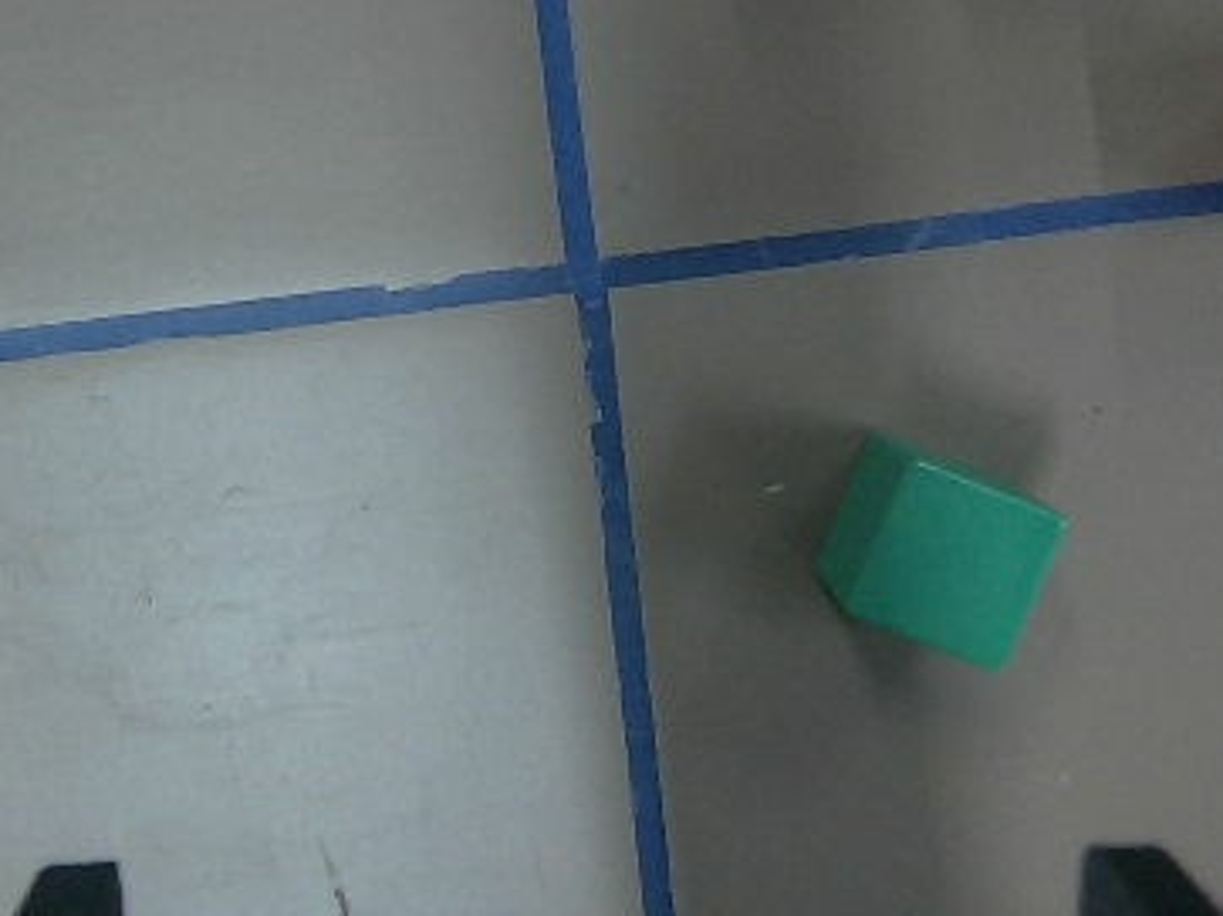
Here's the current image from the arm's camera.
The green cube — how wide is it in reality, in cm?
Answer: 6.2 cm
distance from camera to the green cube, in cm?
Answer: 44.6 cm
